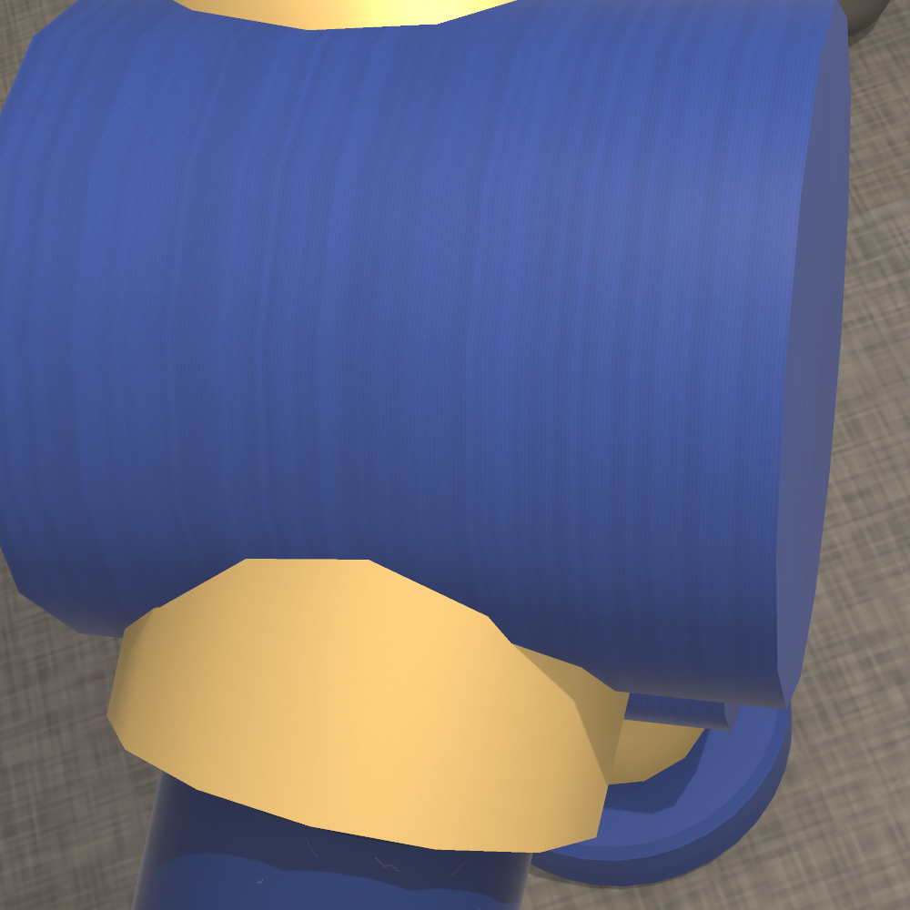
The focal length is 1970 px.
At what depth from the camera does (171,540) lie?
0.28m

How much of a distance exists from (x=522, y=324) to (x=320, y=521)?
40 mm

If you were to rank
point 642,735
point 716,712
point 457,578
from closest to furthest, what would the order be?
point 457,578
point 716,712
point 642,735

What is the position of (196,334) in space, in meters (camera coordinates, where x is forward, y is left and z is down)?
(0.264, 0.035, -0.016)

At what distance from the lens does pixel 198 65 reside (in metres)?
0.28

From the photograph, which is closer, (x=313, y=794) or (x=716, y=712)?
(x=313, y=794)

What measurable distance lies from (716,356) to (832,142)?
60 millimetres

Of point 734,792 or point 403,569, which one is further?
point 734,792

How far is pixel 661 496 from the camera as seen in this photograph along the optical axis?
25.4 cm

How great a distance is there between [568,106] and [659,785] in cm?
52.1

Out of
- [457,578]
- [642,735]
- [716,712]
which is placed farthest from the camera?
[642,735]

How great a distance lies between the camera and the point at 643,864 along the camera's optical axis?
744mm

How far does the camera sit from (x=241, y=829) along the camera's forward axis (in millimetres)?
289

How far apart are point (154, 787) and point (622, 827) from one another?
206 mm

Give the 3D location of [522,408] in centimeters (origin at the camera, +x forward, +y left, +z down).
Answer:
(25.5, -0.9, -0.6)

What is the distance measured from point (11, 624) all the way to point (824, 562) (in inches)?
14.08

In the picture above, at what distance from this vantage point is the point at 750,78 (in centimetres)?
25.9

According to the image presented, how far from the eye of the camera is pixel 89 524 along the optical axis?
281 millimetres

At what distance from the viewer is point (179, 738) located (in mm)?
284

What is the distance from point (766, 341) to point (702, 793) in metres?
0.52

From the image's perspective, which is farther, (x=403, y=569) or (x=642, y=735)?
(x=642, y=735)

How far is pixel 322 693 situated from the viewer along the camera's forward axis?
274 mm

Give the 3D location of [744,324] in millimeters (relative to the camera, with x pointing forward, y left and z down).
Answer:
(246, -36, -16)
